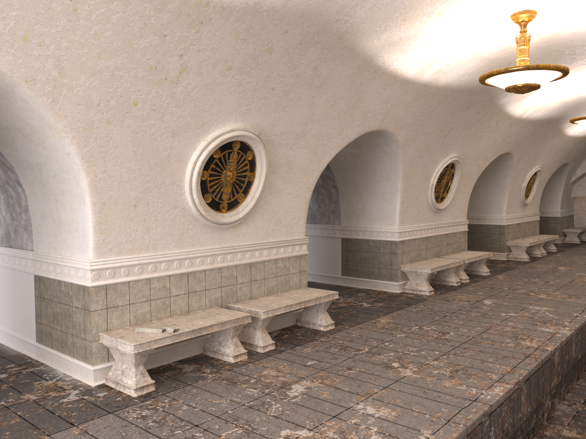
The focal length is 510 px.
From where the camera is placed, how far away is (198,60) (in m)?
4.87

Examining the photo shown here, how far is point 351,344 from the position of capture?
621cm

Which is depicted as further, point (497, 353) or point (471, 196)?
point (471, 196)

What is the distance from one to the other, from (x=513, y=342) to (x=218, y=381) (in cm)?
366

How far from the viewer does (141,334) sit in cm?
490

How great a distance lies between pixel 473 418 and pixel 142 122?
156 inches

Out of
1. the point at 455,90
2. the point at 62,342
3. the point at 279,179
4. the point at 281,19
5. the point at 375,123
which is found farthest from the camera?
the point at 455,90

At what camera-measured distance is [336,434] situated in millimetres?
3882

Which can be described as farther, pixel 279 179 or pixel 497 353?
pixel 279 179

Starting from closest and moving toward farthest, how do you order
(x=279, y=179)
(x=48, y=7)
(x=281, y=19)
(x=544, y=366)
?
(x=48, y=7) → (x=281, y=19) → (x=544, y=366) → (x=279, y=179)

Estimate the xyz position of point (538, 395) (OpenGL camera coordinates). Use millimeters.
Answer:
(2679, -1918, -5531)

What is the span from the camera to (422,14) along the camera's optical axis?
5.78m

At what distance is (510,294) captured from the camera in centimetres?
926

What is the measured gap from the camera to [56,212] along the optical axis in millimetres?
5274

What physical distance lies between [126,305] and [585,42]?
7126mm

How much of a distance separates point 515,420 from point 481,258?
21.3 feet

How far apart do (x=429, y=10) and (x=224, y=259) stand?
147 inches

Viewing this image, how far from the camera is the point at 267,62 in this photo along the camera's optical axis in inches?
213

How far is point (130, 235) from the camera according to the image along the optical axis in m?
5.20

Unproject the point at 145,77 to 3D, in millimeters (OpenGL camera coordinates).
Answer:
(-1352, 1300, -4639)

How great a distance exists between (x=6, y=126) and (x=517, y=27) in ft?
20.2

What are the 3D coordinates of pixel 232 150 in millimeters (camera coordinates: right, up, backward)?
(-700, 799, -5882)

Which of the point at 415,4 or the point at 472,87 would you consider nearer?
the point at 415,4
